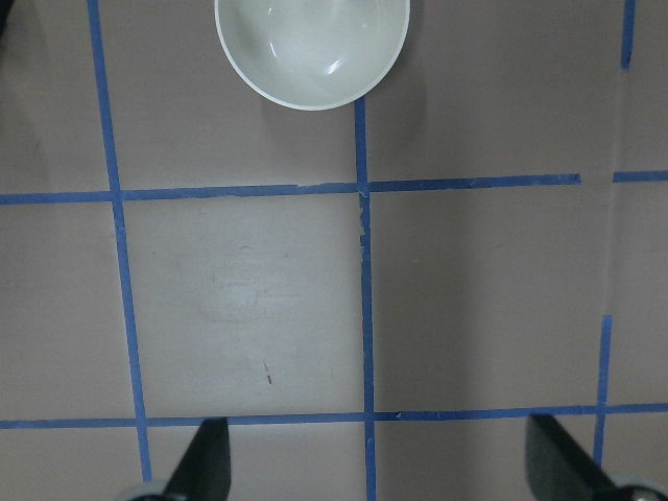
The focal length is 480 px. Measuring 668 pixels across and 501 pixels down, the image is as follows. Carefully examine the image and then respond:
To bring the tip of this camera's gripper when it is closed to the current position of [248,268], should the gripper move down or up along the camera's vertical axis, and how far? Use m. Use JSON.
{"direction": "up", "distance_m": 0.041}

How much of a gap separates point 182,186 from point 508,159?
1.017 ft

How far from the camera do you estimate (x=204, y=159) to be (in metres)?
0.46

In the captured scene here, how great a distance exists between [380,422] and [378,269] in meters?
0.16

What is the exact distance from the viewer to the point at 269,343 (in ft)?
1.60

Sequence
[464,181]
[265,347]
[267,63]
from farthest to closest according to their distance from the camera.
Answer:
[265,347] > [464,181] > [267,63]

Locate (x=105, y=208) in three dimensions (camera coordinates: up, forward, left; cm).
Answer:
(4.3, 46.7, 22.3)

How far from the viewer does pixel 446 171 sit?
457 millimetres

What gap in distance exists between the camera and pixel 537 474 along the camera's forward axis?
0.14m

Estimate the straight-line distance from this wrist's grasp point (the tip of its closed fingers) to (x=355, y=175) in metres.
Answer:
0.33

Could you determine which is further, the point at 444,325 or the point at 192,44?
the point at 444,325

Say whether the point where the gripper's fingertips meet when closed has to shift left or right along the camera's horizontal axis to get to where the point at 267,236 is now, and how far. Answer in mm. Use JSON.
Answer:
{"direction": "left", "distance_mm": 79}

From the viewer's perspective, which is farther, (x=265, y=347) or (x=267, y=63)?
(x=265, y=347)

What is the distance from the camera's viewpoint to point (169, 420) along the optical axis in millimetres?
505

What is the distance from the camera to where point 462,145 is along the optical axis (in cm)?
45.2

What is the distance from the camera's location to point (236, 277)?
477mm

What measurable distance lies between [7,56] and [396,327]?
44.5cm

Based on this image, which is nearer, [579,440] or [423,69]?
[423,69]

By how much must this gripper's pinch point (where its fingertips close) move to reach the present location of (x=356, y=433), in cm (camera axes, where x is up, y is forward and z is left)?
(-13.2, 34.5, -0.8)

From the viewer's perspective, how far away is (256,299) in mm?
481

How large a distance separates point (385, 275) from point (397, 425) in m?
0.16

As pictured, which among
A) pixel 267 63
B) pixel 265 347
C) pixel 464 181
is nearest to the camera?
pixel 267 63

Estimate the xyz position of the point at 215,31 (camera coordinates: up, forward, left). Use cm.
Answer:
(20.0, 43.9, 11.0)

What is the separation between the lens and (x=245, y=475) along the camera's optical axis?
51.6 cm

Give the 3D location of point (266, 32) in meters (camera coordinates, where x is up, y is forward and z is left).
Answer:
(0.195, 0.429, 0.062)

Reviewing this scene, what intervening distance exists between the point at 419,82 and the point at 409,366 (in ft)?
0.90

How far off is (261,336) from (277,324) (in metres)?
0.02
